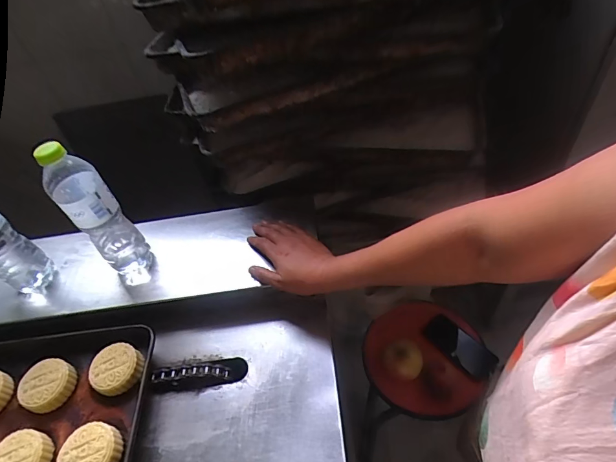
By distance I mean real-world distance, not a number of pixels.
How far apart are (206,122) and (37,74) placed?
74.3 cm

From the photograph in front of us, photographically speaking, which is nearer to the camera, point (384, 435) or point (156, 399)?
point (156, 399)

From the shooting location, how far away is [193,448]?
47.5 cm

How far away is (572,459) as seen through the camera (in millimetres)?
236

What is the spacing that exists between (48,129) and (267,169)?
807 mm

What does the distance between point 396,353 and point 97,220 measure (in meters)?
0.68

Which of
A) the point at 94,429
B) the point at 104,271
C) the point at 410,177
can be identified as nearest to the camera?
the point at 94,429

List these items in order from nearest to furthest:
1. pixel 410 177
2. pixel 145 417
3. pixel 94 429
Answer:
pixel 94 429
pixel 145 417
pixel 410 177

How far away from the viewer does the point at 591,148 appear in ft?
2.75

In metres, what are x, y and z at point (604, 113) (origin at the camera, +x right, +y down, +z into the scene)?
(0.599, -0.237, 0.772)

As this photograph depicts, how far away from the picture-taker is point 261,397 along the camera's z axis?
0.51 m

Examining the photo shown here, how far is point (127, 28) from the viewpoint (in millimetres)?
983

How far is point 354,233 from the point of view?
0.87 m

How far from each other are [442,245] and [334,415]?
0.840 ft

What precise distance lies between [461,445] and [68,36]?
4.282ft

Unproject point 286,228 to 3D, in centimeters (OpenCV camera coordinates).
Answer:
(-3.4, -0.5, 60.0)

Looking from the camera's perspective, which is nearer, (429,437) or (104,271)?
(104,271)

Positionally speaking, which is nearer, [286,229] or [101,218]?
[101,218]

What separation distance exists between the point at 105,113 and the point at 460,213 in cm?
107.2

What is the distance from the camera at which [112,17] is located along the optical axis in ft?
3.17

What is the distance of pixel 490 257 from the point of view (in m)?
0.36

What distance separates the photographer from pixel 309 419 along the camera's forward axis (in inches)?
18.94

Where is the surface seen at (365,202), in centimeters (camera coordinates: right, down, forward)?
(12.7, -6.3, 83.6)
